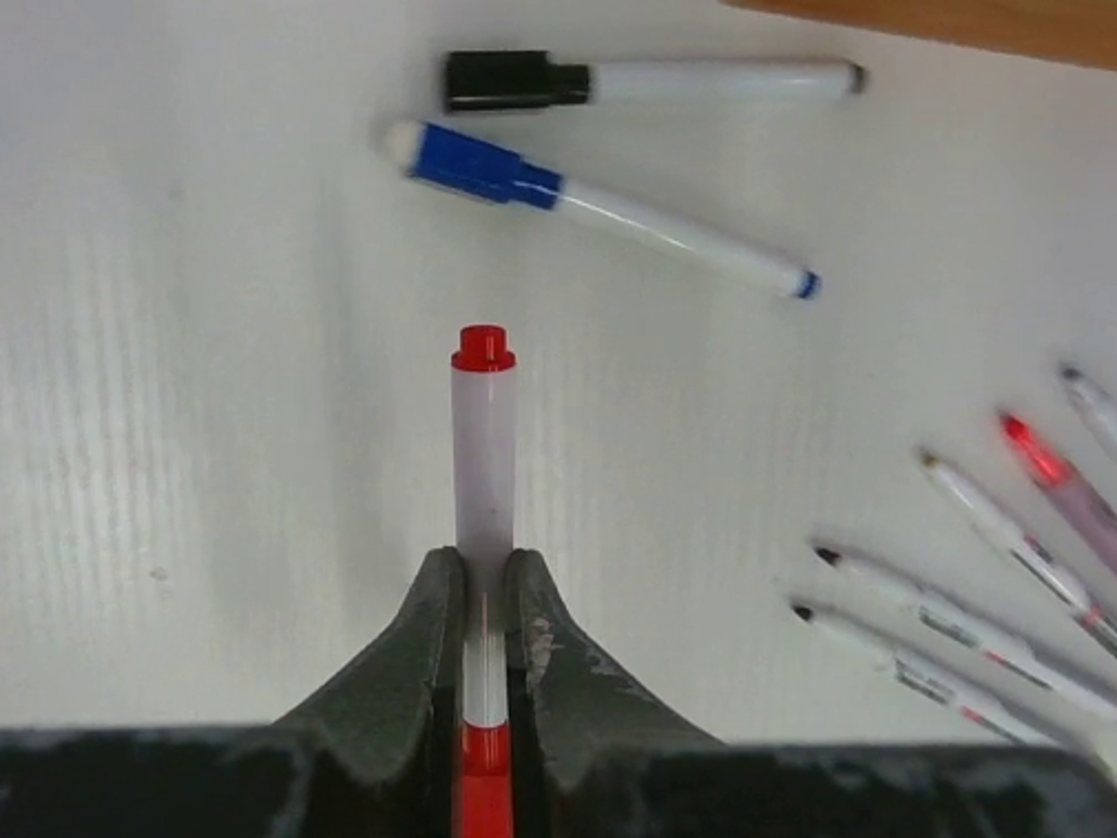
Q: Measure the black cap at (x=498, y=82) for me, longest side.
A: 0.033 m
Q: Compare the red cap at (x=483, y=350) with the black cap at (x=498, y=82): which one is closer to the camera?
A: the red cap
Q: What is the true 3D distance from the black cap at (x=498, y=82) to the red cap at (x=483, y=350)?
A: 0.091 m
